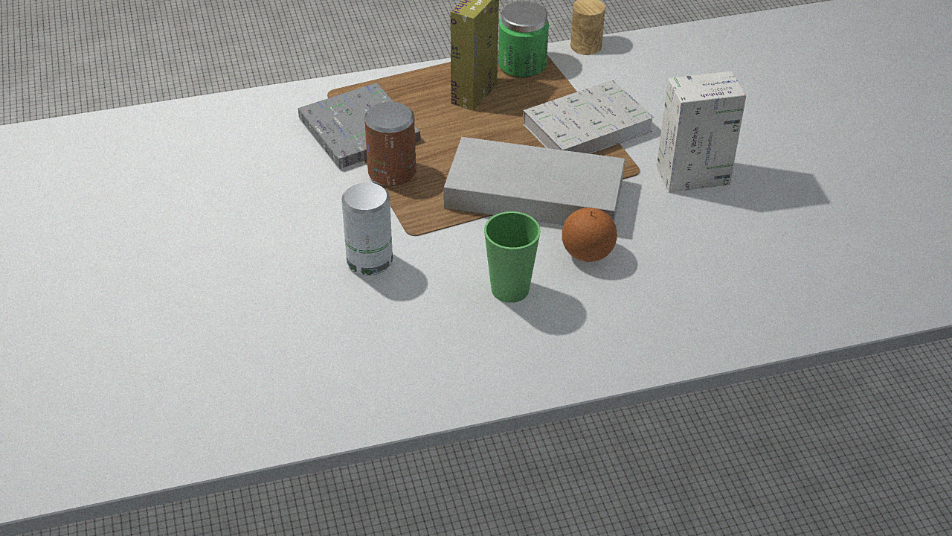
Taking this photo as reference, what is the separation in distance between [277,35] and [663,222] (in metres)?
1.746

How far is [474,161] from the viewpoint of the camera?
1.973m

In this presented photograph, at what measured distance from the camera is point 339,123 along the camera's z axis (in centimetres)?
207.2

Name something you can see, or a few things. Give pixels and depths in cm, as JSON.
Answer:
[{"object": "book", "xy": [588, 119], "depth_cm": 207.2}]

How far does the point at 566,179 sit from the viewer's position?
76.50 inches

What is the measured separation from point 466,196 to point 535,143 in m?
0.201

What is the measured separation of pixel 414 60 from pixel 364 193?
1586 mm

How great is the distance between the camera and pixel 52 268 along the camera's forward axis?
185.9 cm

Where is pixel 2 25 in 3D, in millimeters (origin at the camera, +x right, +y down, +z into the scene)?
(-1237, -633, 3424)

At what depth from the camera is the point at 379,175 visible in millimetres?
1978

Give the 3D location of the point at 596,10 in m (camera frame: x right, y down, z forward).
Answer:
(0.204, -0.435, 2.212)

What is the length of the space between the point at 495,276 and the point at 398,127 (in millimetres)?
291

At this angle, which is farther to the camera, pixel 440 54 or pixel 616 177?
pixel 440 54

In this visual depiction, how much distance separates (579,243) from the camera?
6.013 ft

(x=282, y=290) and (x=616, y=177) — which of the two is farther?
(x=616, y=177)

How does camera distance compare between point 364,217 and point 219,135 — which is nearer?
point 364,217

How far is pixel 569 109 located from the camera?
2.090 meters

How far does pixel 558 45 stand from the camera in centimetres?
227.8
